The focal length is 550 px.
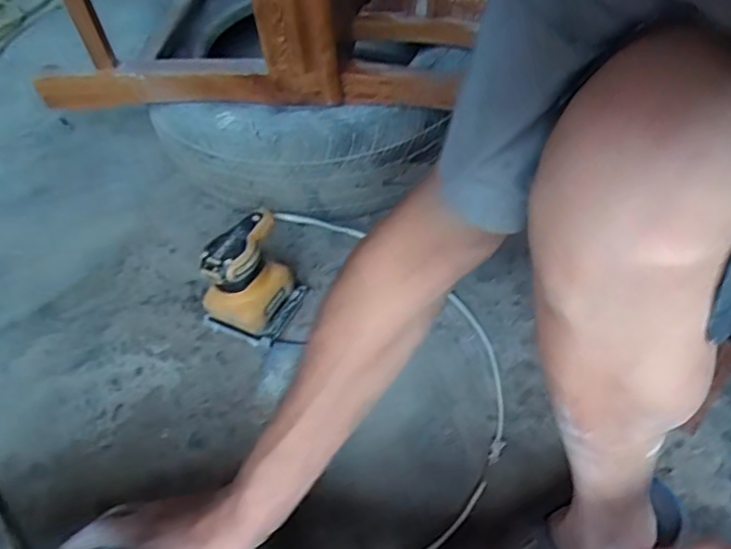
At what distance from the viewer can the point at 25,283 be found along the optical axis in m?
0.801

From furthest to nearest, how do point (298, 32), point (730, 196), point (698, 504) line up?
point (298, 32) → point (698, 504) → point (730, 196)

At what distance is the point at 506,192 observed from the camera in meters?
0.295

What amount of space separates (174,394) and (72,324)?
187 millimetres

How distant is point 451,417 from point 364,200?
0.322 meters

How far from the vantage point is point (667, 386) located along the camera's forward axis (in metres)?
0.304

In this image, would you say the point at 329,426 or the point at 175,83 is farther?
the point at 175,83

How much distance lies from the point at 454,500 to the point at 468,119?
1.381 feet

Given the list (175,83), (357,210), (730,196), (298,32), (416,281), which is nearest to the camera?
(730,196)

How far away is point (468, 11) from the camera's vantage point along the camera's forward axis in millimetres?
776

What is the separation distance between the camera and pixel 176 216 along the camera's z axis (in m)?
0.856

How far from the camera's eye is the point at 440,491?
1.907ft

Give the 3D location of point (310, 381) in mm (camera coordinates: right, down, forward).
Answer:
(-39, 75, 386)

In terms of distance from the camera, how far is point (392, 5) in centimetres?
77.9

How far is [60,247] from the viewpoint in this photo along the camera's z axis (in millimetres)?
815

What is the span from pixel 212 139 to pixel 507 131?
54.6 cm

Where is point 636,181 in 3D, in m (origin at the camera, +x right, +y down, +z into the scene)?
(0.103, -0.036, 0.209)

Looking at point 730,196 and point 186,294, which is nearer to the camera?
point 730,196

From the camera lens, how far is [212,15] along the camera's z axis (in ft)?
2.780

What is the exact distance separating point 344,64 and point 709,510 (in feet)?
2.086

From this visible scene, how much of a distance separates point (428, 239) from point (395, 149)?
1.308ft

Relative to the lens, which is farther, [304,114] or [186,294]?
[186,294]

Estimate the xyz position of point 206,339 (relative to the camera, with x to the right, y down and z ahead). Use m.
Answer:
(-0.210, 0.086, 0.726)
